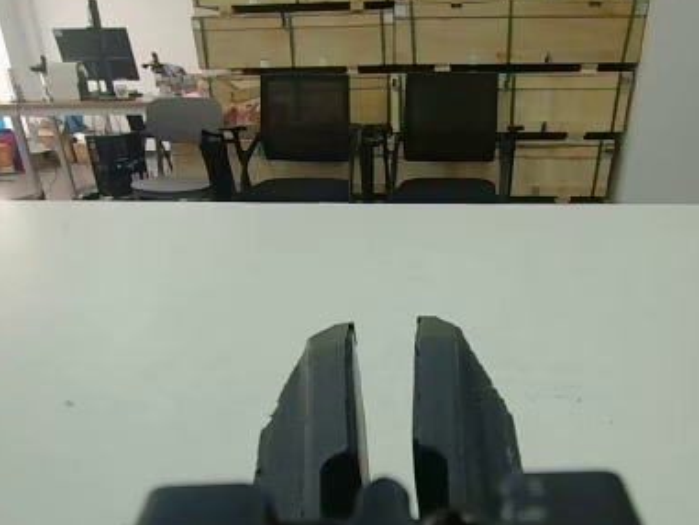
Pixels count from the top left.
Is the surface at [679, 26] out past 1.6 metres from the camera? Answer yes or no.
Yes
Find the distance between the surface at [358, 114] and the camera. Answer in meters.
2.87 metres
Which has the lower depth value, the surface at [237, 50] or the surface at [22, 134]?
The surface at [237, 50]
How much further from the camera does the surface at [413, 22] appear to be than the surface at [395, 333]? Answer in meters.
2.26 metres
